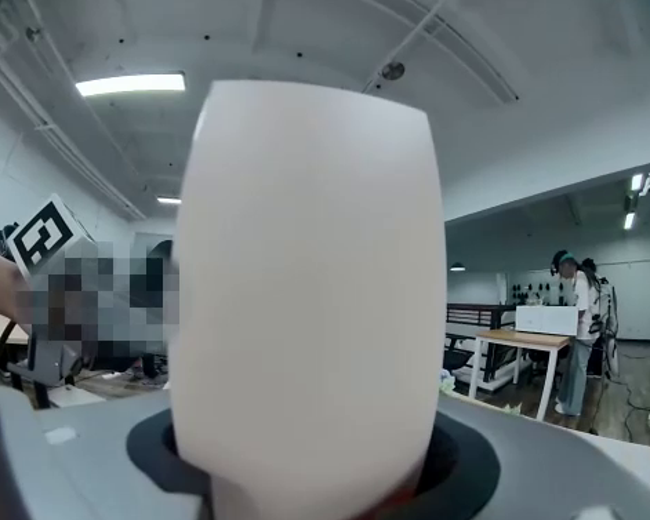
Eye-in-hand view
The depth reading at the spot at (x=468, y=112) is 2.28 m.
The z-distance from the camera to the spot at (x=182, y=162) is 3.78 m.
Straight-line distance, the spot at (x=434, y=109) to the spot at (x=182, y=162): 4.72 m.
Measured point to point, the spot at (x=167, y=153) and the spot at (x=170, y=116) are 1.08 m apart.
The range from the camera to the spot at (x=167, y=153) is 3.46 m.
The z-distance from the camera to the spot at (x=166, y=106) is 2.45 m.
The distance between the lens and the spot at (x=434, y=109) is 2.39 m.
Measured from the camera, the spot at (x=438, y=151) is 2.83 m away.
